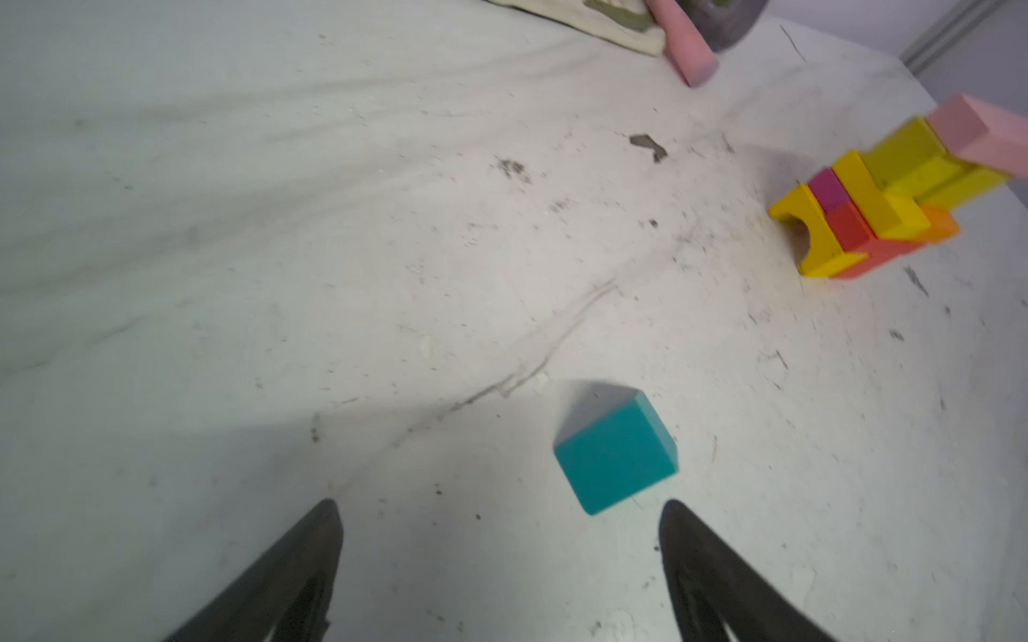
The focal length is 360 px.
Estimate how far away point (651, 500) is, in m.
0.16
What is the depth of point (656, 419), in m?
0.15
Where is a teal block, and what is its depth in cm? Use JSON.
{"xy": [619, 456], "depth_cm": 14.6}
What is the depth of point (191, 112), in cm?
17.9
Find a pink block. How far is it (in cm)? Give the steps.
Location: (830, 192)
Edge pixels: (817, 174), (838, 207)
Span in the image = √((838 − 817)² + (207 − 174)²) = 39 px
Physical span ≈ 2.6 cm
Depth = focal length × physical span / span in the image = 360 × 2.6 / 39 = 24.0 cm
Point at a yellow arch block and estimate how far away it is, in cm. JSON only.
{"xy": [830, 259], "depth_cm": 24.5}
